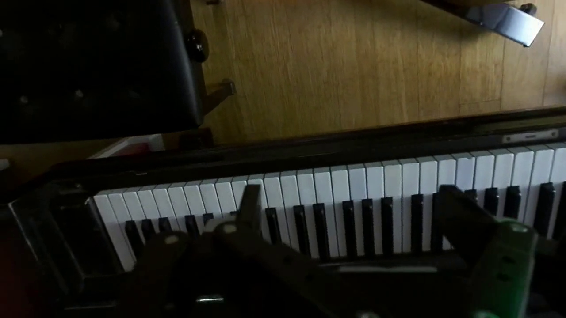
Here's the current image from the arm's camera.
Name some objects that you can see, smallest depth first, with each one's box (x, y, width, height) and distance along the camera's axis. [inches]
- black piano: [3, 108, 563, 209]; 17.8 in
- black leather piano bench: [0, 0, 235, 144]; 27.3 in

